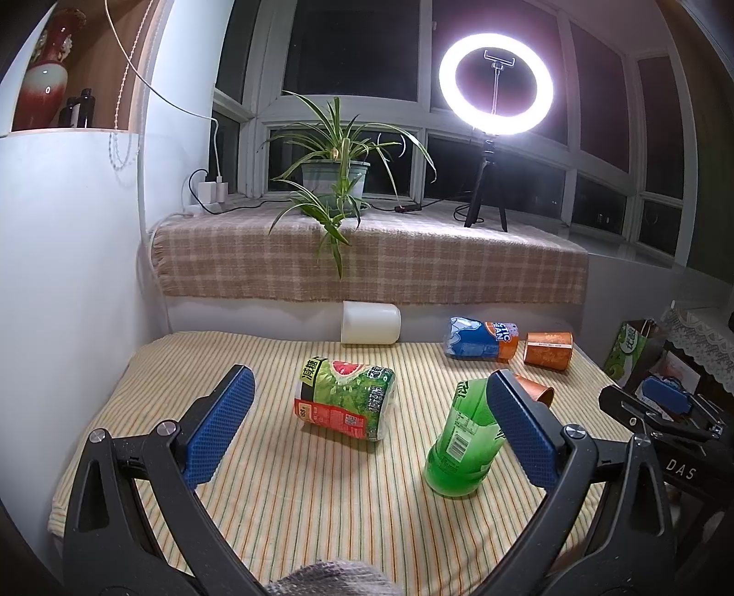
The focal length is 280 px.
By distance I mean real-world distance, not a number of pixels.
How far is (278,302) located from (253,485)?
33.0 centimetres

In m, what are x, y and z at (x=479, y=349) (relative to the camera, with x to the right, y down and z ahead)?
(0.185, 0.098, 0.432)

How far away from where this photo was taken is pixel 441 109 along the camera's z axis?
104.0cm

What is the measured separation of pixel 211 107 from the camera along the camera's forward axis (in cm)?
58.5

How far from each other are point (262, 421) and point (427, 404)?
0.708 ft

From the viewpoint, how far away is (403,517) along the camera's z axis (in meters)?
0.20

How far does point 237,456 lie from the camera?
0.798ft

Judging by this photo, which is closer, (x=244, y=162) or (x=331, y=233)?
(x=331, y=233)

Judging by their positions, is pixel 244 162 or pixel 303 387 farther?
pixel 244 162

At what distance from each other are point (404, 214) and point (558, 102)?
1.36 meters

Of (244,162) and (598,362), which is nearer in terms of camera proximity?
(598,362)

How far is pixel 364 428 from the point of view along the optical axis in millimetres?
256

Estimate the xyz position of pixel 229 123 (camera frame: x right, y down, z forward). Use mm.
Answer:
(-524, -633, 844)

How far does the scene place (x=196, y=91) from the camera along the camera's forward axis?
48.0 cm

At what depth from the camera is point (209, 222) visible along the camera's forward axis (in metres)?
0.47

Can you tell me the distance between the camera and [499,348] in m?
0.43

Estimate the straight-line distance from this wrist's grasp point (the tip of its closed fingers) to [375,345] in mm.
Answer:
357

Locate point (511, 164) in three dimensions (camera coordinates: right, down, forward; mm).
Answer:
(719, -621, 1175)

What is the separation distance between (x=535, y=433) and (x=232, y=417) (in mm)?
96

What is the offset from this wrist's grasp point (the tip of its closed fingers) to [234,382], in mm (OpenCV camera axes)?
(-44, -4, -47)

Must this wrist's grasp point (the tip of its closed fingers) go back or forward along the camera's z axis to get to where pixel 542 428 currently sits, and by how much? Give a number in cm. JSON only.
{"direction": "back", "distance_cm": 6.5}

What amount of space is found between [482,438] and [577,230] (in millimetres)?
1643

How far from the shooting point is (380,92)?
39.72 inches

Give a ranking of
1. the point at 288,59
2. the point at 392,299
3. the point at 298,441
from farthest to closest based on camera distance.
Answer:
the point at 288,59, the point at 392,299, the point at 298,441

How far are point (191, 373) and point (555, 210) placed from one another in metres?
1.71

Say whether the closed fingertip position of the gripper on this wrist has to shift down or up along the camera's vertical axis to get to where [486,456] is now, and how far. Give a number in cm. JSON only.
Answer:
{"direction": "down", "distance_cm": 10.8}

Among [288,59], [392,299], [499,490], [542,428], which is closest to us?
[542,428]
